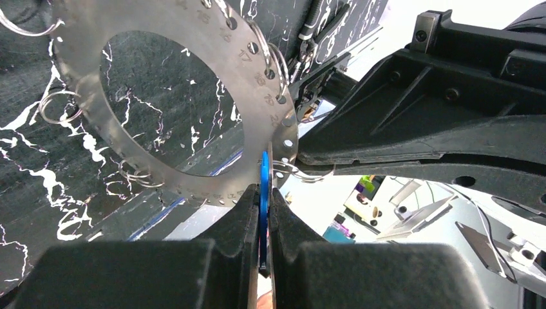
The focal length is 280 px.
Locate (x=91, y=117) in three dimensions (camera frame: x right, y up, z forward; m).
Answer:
(-0.115, 0.026, 0.179)

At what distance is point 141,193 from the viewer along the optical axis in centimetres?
28.2

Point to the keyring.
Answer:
(264, 96)

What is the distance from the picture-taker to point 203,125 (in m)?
0.302

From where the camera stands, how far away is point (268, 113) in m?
0.119

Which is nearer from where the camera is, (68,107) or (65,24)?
(65,24)

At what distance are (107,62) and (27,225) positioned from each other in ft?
0.418

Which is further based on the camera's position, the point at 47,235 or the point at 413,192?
the point at 413,192

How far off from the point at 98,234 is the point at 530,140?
31.4 cm

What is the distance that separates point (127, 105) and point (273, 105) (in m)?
0.139

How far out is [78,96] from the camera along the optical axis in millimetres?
167

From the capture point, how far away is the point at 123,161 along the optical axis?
0.233 m

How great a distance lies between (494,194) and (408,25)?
677 mm

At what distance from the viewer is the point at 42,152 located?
6.73 inches

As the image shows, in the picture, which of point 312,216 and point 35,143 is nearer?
point 35,143

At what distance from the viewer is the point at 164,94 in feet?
0.750

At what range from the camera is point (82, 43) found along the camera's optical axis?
0.141 m

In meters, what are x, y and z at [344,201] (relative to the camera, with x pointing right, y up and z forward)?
(0.827, -0.478, 3.020)

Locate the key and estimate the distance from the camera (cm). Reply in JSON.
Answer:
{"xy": [264, 168], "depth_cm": 11.4}
